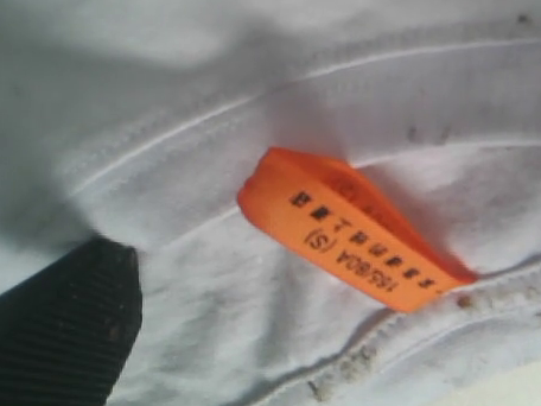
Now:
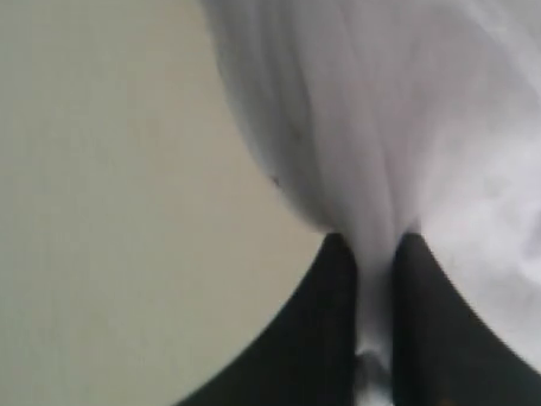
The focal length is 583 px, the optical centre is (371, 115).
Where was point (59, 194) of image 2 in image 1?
out of view
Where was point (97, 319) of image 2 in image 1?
out of view
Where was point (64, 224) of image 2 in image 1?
out of view
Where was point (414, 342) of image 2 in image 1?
on the gripper
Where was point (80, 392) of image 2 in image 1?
out of view
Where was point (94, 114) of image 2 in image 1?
out of view
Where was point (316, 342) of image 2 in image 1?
on the gripper
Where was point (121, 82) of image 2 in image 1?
out of view
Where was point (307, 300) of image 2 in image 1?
on the gripper
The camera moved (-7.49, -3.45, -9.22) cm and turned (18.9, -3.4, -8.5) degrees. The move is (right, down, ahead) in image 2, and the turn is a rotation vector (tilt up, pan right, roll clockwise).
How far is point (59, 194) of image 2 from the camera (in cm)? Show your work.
Match in image 1: out of view, so can't triangulate
Depth ~ 23.7 cm
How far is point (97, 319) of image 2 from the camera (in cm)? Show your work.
Match in image 1: out of view, so can't triangulate
Depth ~ 23.8 cm
